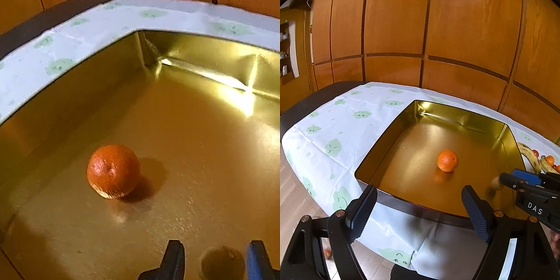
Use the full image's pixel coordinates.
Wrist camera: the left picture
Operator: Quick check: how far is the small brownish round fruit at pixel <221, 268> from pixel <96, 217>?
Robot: approx 4.0 in
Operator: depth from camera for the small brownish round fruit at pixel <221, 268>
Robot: The small brownish round fruit at pixel <221, 268> sits about 6.1 in away.
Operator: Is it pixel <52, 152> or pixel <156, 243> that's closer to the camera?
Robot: Pixel <156, 243> is closer.
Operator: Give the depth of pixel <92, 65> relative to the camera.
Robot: Approximately 12.1 in.
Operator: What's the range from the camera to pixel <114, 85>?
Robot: The depth is 13.3 in.
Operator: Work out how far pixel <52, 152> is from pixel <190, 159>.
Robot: Straight line: 5.6 in.
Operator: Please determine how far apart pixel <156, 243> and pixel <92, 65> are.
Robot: Roughly 8.3 in in a straight line.
